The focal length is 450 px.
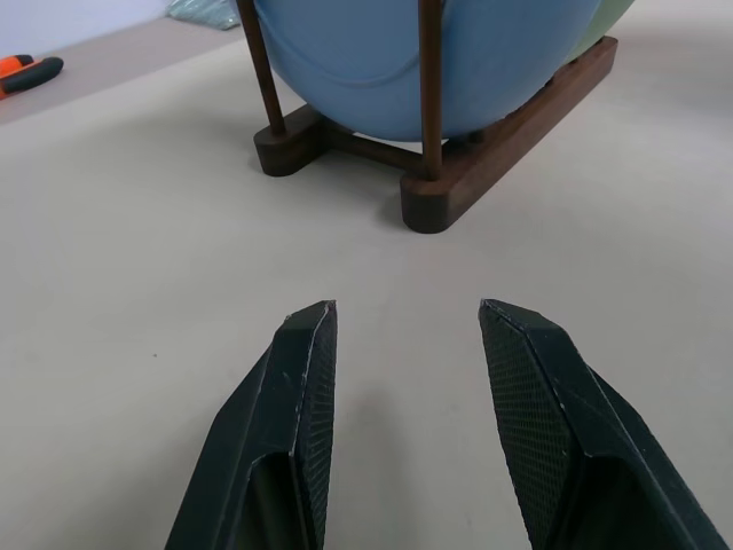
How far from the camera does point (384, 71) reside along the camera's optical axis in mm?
179

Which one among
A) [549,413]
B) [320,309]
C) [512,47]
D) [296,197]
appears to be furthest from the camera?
[296,197]

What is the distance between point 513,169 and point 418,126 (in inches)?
2.75

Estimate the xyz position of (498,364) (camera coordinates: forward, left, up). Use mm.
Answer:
(92, -26, -18)

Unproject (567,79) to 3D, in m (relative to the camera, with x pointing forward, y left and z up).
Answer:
(0.259, -0.114, 0.112)

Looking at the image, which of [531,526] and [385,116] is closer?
[531,526]

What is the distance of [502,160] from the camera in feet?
0.728

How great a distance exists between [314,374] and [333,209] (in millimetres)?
158

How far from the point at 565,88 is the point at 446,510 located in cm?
23.4

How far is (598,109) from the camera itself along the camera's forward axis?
274 millimetres

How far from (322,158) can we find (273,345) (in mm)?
202

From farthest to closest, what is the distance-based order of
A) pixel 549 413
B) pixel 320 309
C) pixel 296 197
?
pixel 296 197, pixel 320 309, pixel 549 413

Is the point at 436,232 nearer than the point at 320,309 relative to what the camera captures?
No

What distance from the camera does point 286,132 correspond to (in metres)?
0.247

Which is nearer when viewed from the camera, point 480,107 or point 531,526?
point 531,526

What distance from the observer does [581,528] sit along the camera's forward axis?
6.5cm

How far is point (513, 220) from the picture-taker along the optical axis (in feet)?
0.678

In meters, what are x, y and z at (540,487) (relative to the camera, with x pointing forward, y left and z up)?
(0.071, -0.027, -0.034)

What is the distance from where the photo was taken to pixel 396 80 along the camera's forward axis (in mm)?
179

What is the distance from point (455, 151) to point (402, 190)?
0.034 metres

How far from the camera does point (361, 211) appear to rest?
8.73 inches

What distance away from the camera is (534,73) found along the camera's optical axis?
6.62 inches

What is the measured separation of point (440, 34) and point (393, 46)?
0.078 feet
